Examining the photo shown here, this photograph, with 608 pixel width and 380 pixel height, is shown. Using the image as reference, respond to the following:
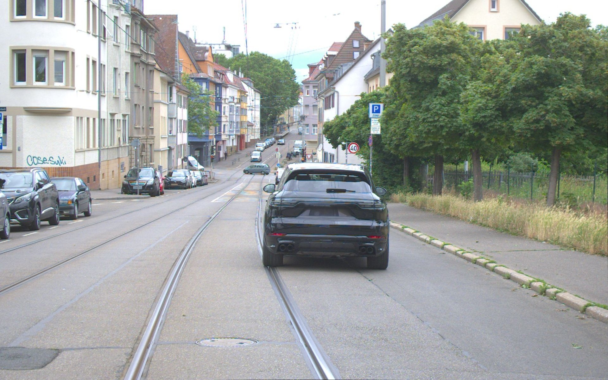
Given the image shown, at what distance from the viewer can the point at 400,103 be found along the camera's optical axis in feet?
133

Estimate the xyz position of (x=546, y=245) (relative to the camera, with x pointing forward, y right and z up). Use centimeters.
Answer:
(2212, 499, -120)

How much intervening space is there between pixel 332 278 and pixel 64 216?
56.0 feet

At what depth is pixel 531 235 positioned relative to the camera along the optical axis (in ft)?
82.8

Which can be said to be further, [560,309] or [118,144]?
[118,144]

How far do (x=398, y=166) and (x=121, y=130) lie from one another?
24.7m

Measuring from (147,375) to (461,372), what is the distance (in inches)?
97.3

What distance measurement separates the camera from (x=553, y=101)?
81.2ft

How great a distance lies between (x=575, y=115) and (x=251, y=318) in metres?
14.6

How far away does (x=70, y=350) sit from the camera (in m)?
9.42

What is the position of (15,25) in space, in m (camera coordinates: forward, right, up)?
(55.05, -14.53, 8.08)

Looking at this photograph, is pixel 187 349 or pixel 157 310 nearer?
pixel 187 349

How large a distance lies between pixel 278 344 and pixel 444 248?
13.8 m

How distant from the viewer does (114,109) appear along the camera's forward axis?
67559 millimetres

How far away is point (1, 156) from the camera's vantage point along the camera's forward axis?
183 ft

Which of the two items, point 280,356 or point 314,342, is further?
point 314,342

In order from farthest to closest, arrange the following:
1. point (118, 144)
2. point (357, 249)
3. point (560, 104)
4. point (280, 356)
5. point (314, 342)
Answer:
point (118, 144)
point (560, 104)
point (357, 249)
point (314, 342)
point (280, 356)

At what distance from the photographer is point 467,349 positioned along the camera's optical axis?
979 cm

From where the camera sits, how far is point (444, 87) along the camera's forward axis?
32.9 m

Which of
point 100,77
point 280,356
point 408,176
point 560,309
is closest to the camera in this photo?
point 280,356

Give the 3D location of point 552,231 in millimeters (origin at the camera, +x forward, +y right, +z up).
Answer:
(23662, 5452, -976)

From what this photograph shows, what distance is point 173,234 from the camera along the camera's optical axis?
2467 centimetres

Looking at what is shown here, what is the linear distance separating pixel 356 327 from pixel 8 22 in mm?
48046
